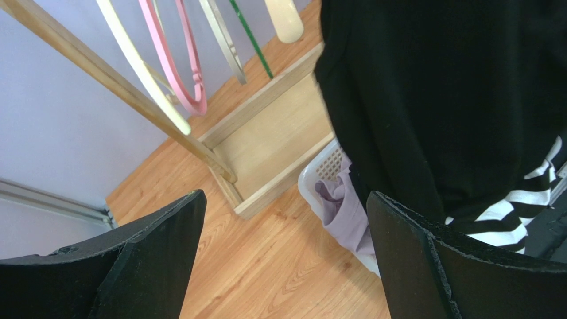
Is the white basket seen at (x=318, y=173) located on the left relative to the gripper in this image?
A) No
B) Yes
A
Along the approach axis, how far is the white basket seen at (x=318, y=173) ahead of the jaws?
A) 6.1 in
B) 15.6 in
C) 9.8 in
C
